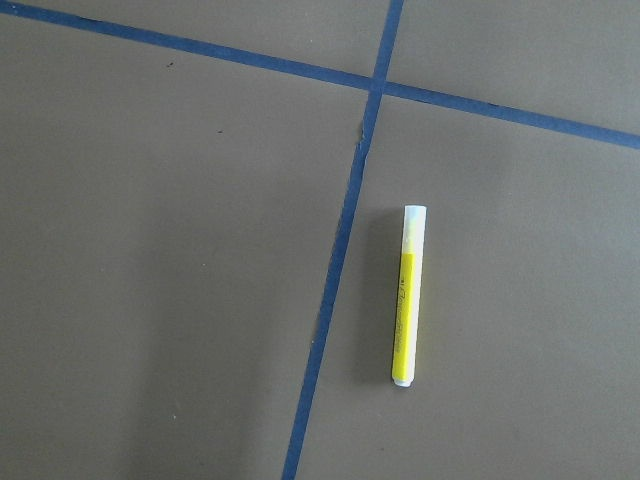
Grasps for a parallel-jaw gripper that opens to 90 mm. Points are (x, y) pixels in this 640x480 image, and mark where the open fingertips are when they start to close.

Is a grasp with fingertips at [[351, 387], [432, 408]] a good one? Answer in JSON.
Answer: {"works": false, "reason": "misses"}

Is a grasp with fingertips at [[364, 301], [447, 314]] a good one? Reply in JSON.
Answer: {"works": true}

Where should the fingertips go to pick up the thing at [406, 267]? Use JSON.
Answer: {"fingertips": [[382, 292], [432, 296]]}

